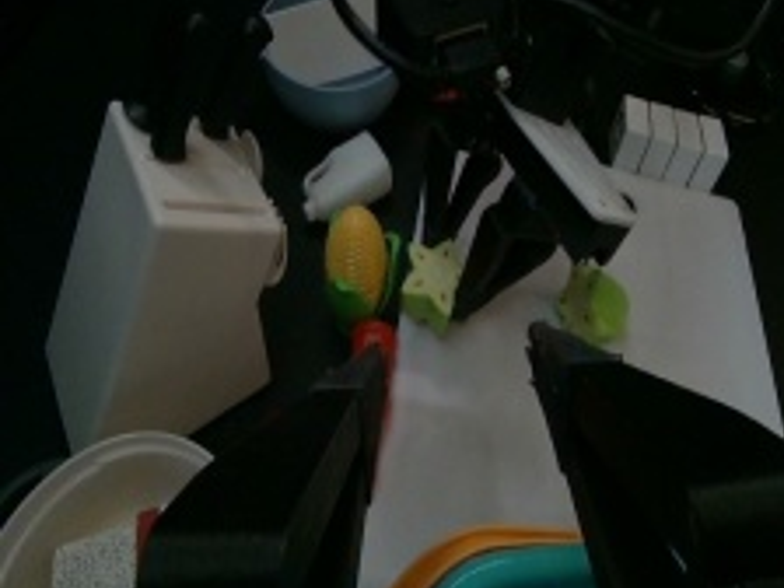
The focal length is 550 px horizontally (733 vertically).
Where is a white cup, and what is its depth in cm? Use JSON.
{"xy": [355, 169], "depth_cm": 41.9}
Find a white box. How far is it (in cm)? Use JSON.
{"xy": [687, 148], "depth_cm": 48.1}
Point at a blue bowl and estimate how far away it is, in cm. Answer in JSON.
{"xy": [348, 103], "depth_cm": 42.8}
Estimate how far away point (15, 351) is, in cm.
34.4
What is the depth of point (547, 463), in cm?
36.2
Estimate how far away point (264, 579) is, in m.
0.069
